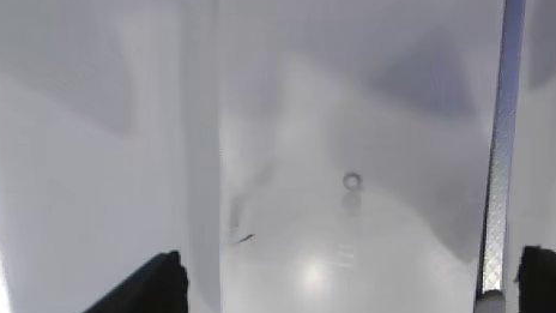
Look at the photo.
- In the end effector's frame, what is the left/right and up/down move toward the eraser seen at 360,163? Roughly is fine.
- Right: 0 cm, up: 2 cm.
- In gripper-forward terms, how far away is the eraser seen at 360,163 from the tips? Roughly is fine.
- Roughly 2 cm.
